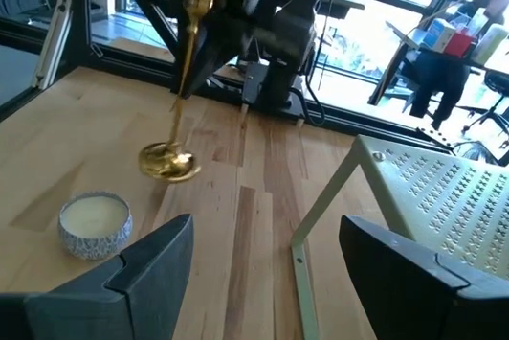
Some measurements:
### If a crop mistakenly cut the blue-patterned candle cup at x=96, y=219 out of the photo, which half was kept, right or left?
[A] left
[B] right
[B]

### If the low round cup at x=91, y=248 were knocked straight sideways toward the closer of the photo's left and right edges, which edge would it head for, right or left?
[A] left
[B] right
[A]

